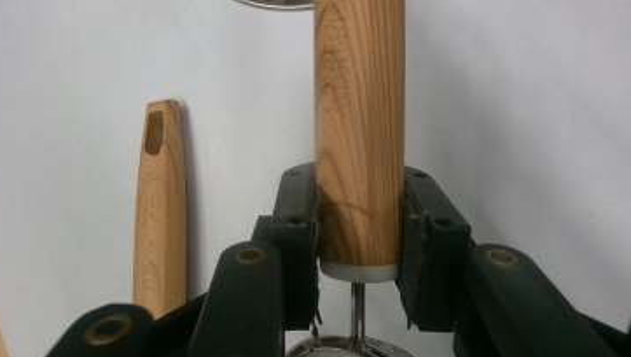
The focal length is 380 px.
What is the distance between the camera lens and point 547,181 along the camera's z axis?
0.159m

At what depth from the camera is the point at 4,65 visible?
21.4cm

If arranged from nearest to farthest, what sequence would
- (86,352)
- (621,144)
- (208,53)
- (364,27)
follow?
(86,352) → (364,27) → (621,144) → (208,53)

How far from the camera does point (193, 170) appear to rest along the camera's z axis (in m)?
0.183

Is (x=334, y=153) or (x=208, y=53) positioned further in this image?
(x=208, y=53)

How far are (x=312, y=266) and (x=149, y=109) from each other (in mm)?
138

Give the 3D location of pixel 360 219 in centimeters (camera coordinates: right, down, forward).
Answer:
(1.1, 1.0, 8.8)

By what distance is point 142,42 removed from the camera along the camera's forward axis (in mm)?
203

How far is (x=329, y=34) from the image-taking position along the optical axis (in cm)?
8.7

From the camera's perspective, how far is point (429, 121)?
0.172 m

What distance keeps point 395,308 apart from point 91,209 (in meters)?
0.152

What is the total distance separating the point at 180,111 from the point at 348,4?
0.428ft

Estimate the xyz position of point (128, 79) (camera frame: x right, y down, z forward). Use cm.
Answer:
(-9.9, -5.2, 20.0)

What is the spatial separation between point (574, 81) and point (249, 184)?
152 mm

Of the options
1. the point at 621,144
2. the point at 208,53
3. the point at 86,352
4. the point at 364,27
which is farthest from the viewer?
the point at 208,53

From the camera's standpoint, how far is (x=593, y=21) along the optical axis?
0.171 meters

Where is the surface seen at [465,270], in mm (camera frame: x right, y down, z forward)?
(29, 18, 72)

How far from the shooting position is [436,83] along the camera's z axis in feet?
0.575

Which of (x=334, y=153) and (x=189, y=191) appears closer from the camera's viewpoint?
(x=334, y=153)

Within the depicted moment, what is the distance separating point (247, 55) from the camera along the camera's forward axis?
19.2 cm

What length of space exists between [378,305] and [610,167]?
0.369ft

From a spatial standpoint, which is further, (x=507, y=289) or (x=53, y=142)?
(x=53, y=142)
